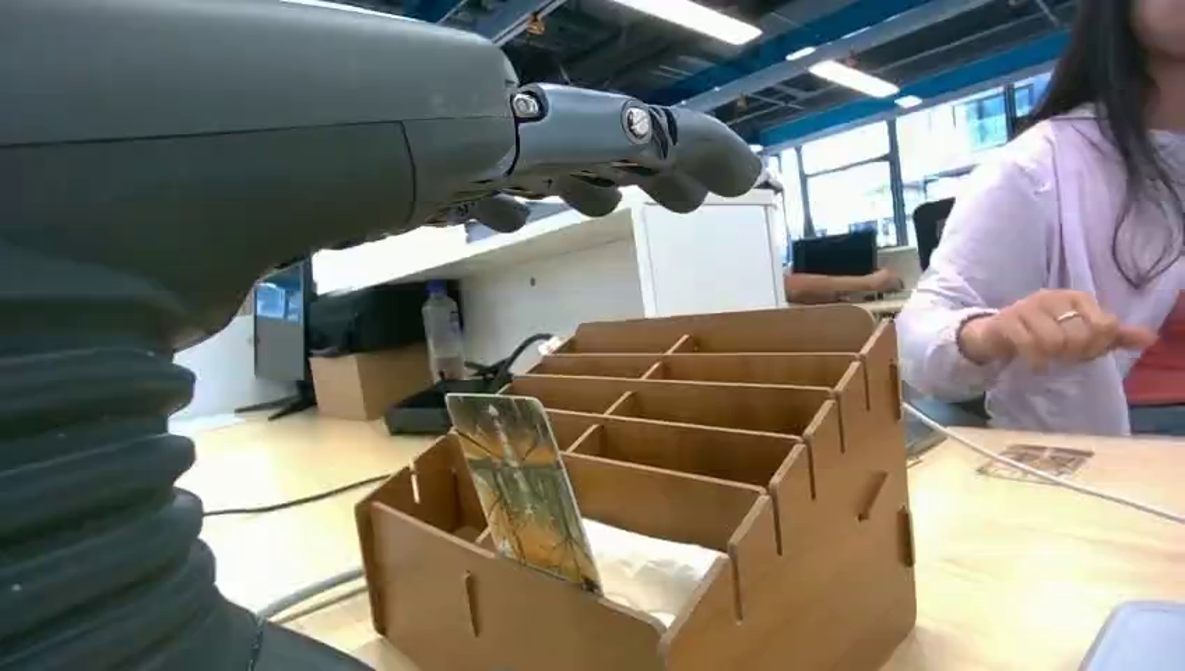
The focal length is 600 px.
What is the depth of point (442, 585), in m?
0.23
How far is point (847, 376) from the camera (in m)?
0.20
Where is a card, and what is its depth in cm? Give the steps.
Location: (526, 489)
Endpoints: (489, 393), (549, 574)
Span in pixels = √((549 - 489)² + (574 - 393)²) = 191 px
Real span ≈ 5.9 cm
Depth = focal length × real span / span in pixels = 600 × 5.9 / 191 = 18.5 cm
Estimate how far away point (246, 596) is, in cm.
36.1
